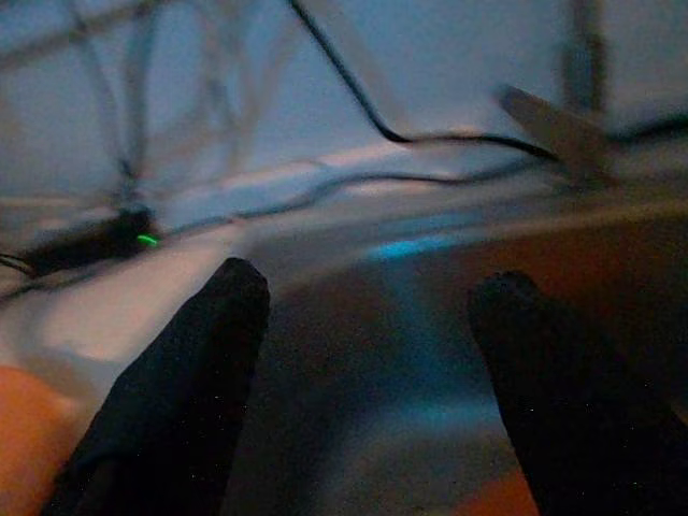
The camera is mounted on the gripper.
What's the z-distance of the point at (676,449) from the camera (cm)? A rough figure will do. 5 centimetres
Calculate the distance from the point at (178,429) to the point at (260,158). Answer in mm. 350 millimetres
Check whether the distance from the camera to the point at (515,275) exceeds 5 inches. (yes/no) no
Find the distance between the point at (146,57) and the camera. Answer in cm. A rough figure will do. 35 centimetres
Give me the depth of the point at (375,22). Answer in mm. 302 millimetres
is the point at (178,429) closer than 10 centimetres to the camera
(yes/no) yes
